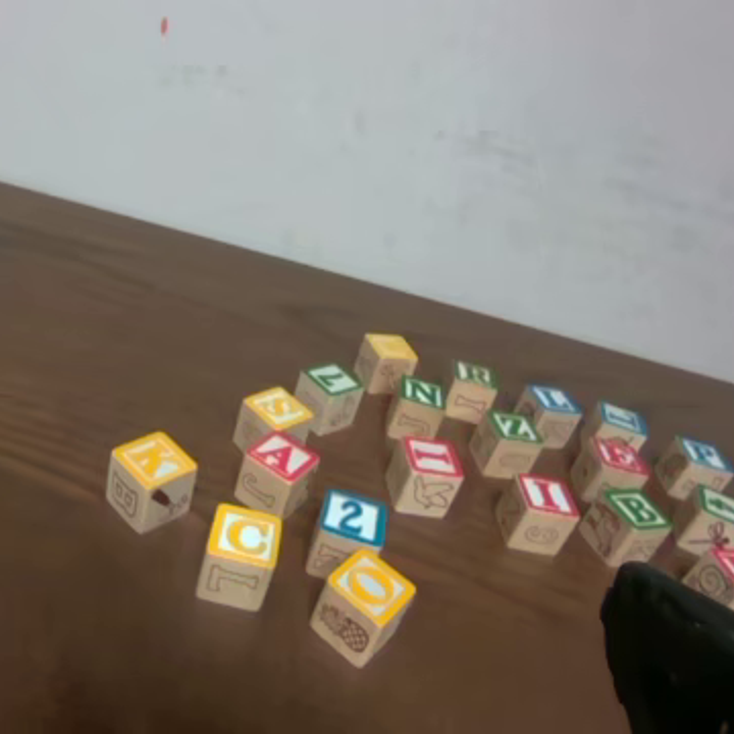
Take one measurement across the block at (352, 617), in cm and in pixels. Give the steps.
Physical size ≈ 4.0 cm
Opposite edges: (331, 644), (390, 569)
Size in pixels = √((390 - 331)² + (644 - 569)²) = 95 px
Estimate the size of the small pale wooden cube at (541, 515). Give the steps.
Physical size ≈ 4.3 cm
Opposite edges: (496, 507), (578, 522)
Size in pixels = √((578 - 496)² + (522 - 507)²) = 83 px
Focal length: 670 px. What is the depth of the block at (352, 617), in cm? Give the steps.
Distance from the camera = focal length × physical size / size in pixels = 670 × 4.0 / 95 = 28.2 cm
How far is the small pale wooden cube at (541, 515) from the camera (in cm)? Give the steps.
Distance from the camera = focal length × physical size / size in pixels = 670 × 4.3 / 83 = 34.7 cm
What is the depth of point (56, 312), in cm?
45.3
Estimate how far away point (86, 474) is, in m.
0.33
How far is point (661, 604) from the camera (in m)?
0.08
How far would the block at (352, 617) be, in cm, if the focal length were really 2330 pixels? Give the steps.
Distance from the camera = focal length × physical size / size in pixels = 2330 × 4.0 / 95 = 98.1 cm
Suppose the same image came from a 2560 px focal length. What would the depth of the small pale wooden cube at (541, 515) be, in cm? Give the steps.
Distance from the camera = focal length × physical size / size in pixels = 2560 × 4.3 / 83 = 132.6 cm
